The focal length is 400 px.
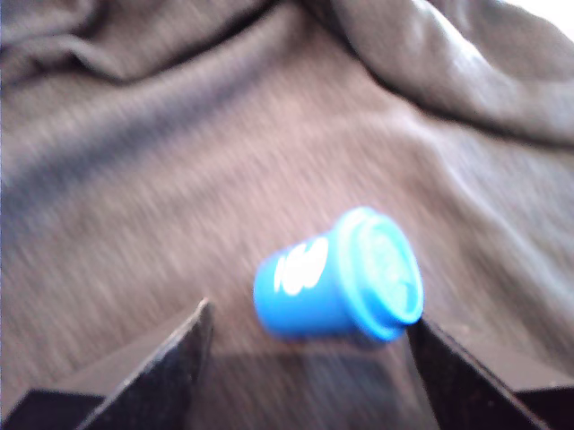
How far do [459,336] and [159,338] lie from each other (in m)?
0.074

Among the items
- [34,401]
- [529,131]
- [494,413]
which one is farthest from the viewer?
[529,131]

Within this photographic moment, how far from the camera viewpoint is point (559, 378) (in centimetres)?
7.9

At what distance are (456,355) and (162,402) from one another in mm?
70

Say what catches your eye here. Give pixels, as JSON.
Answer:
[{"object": "blue coffee capsule", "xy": [341, 279]}]

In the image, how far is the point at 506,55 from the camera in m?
0.236

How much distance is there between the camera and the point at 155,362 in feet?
0.304

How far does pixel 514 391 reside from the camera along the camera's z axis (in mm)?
75

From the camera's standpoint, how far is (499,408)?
3.12 inches

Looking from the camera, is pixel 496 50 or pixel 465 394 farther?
pixel 496 50

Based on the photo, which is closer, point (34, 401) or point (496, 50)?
point (34, 401)

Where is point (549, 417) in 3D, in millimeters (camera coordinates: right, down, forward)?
(42, 33, 65)

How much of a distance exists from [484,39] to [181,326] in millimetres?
238

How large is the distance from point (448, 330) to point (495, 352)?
1.4cm

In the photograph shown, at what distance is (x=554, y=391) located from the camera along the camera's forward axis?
67 mm

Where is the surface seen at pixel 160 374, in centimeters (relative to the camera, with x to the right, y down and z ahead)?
(-3.0, 3.8, 9.5)

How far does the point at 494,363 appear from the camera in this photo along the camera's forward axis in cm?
8.6

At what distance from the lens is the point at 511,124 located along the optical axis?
208mm
